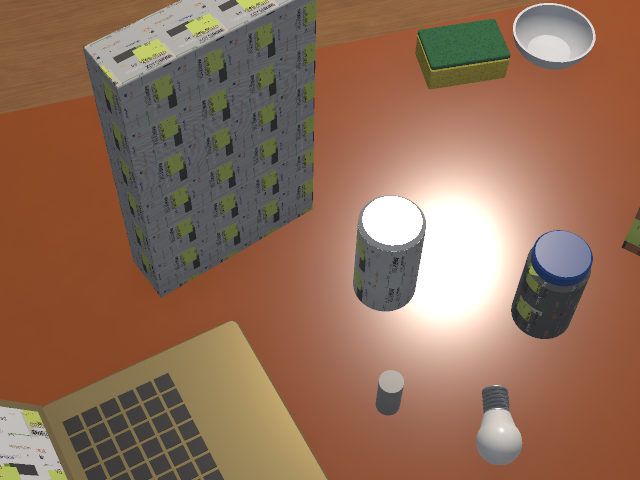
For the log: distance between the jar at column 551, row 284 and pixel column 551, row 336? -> I get 9.4cm.
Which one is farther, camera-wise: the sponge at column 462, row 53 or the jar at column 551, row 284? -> The sponge is farther.
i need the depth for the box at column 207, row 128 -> Estimated at 95.7cm.
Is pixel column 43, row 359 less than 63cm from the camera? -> no
